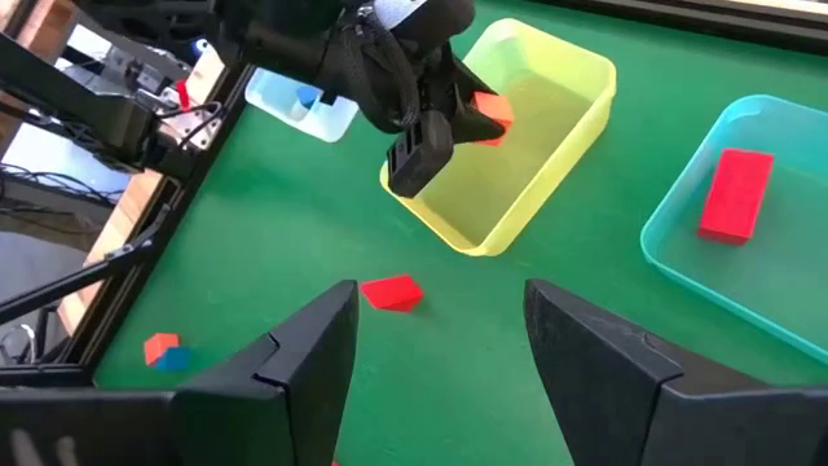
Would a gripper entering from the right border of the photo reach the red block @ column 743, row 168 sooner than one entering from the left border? yes
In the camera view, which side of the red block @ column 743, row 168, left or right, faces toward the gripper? left
